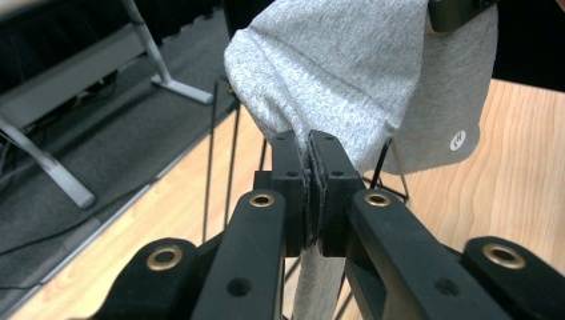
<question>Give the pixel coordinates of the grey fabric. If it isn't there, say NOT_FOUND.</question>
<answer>column 333, row 74</answer>
